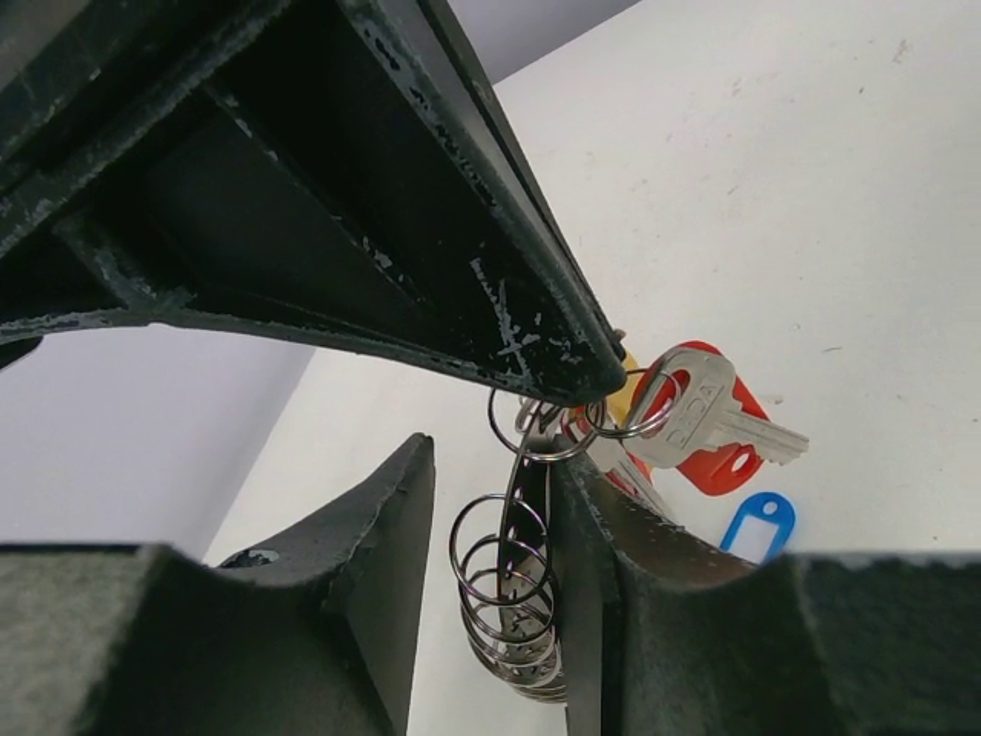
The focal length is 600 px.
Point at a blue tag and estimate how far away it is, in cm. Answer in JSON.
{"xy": [768, 506], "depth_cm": 23.1}
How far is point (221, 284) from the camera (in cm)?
10.4
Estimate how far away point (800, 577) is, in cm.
3.3
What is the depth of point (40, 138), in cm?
7.3
